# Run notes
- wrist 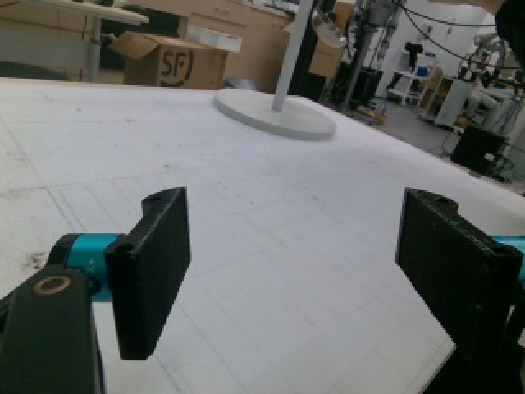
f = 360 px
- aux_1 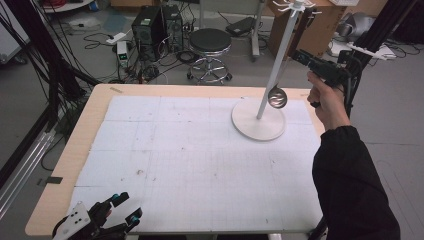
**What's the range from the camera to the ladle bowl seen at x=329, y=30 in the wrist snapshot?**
Looks like 528 mm.

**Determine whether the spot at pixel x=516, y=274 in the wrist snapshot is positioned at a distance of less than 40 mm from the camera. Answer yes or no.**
No.

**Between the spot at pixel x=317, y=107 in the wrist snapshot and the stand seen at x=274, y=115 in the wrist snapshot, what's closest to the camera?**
The stand seen at x=274, y=115 in the wrist snapshot, it seems.

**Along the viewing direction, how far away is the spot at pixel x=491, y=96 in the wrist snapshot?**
Somewhere near 3839 mm.

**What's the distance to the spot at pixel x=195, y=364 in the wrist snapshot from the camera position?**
Maybe 165 mm.

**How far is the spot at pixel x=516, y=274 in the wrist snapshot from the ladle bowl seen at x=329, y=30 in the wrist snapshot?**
The distance is about 529 mm.

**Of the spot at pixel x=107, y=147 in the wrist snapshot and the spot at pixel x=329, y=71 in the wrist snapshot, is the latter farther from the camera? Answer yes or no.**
Yes.

